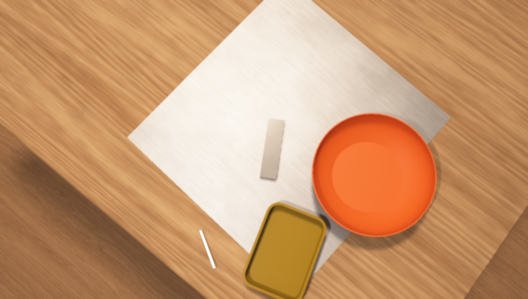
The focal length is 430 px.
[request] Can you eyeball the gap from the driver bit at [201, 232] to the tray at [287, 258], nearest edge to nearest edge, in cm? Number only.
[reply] 3
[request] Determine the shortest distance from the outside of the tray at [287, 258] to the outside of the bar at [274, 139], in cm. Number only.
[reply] 3
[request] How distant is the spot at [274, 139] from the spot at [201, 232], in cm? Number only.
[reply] 13
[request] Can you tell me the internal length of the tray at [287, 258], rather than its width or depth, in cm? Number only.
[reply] 9
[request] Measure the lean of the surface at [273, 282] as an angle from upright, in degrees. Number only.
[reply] 90
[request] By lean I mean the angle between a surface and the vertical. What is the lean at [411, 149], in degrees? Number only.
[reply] 45
